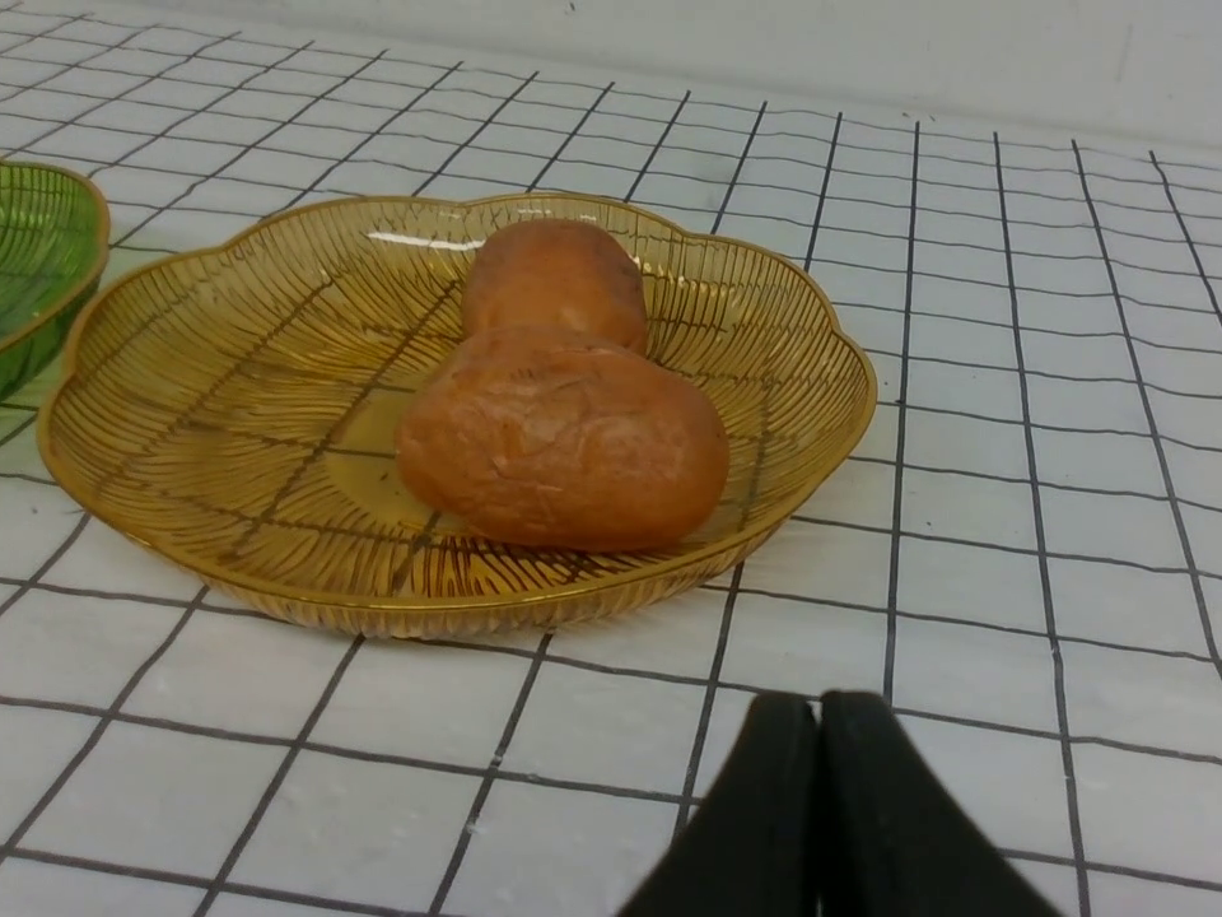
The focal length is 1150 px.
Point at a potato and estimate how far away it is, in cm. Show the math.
Location: (560, 441)
Opposite edges: (410, 404), (725, 483)
Apparent size = sqrt((725 - 410)^2 + (483 - 404)^2) = 325 px
Physical size ≈ 9.2 cm
Distance from the camera = focal length * physical size / apparent size = 1150 * 9.2 / 325 = 32.6 cm
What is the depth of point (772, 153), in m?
0.659
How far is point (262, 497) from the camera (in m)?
0.361
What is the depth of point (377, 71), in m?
0.698
